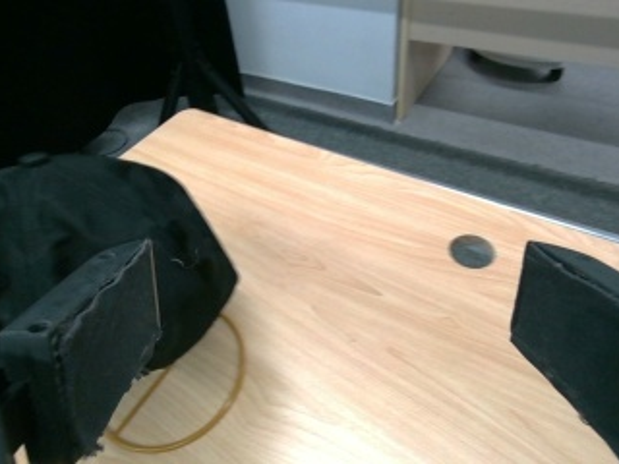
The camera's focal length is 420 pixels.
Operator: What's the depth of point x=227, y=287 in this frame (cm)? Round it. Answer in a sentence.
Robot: Point x=227, y=287 sits 31 cm from the camera.
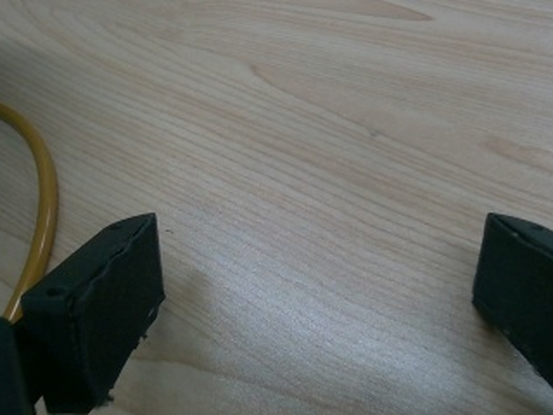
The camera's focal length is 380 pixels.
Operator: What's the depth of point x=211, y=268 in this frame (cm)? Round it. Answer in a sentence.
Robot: Point x=211, y=268 sits 11 cm from the camera.
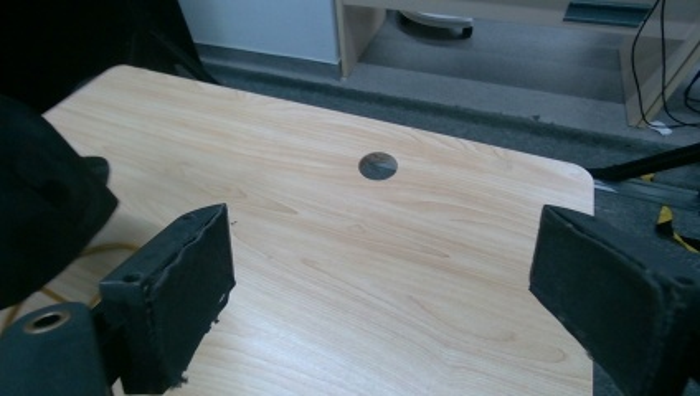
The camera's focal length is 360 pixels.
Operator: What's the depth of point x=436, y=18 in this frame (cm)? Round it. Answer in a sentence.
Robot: Point x=436, y=18 sits 172 cm from the camera.
